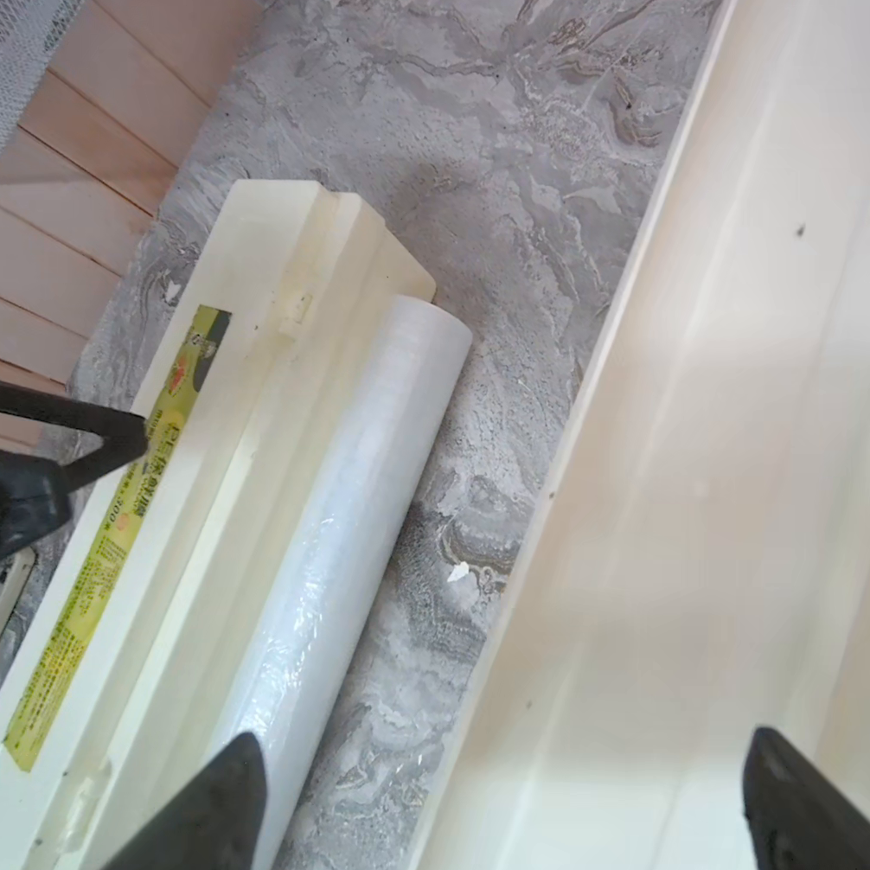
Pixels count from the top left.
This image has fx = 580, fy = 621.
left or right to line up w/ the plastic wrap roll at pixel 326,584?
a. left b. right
a. left
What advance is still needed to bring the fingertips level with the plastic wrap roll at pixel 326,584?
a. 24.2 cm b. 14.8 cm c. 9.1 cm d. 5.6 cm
b. 14.8 cm
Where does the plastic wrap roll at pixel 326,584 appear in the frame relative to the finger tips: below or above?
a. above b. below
a. above
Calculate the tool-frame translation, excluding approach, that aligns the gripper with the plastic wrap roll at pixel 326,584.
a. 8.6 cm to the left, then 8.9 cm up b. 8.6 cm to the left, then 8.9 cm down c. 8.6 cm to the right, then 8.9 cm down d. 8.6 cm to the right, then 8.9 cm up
b. 8.6 cm to the left, then 8.9 cm down
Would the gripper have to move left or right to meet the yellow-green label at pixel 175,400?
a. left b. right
a. left
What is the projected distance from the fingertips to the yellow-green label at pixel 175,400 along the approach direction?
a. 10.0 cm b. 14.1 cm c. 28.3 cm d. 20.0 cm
d. 20.0 cm
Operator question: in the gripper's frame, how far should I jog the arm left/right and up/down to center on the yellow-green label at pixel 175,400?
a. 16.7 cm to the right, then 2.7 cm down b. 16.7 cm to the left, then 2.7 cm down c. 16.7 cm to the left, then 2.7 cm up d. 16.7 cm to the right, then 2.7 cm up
b. 16.7 cm to the left, then 2.7 cm down
